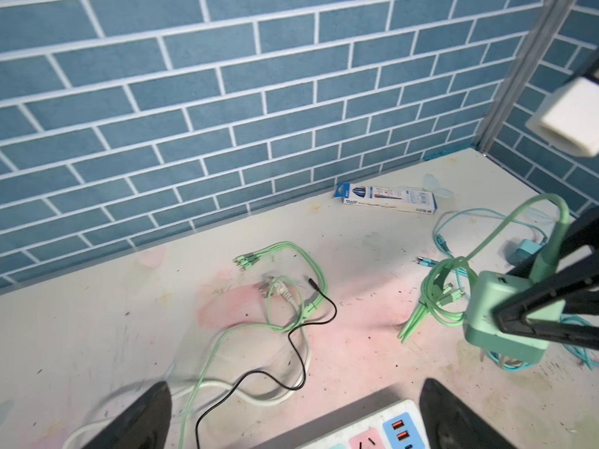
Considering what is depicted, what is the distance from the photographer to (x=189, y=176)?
46.8 centimetres

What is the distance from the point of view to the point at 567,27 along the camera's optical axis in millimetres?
526

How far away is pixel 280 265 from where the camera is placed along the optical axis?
1.487ft

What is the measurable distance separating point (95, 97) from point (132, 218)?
0.21m

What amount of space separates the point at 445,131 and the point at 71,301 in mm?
858

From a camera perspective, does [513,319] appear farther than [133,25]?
No

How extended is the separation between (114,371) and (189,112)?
0.38m

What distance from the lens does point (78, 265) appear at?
0.49 metres

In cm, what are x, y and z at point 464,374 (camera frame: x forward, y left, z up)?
(33.3, -22.3, -19.1)

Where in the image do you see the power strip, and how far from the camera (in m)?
(379, 432), 0.269 m

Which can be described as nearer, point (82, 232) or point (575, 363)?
point (575, 363)

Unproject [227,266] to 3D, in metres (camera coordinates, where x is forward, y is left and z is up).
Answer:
(0.454, 0.133, -0.075)

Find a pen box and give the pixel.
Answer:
(387, 198)

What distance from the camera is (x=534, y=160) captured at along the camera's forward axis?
62.2 centimetres

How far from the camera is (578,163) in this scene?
0.55 meters

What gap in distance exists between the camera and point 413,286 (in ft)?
1.38

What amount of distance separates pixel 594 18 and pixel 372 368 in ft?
2.26

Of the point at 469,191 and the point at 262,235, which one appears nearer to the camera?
the point at 262,235

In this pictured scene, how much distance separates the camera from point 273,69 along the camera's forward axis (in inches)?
16.06
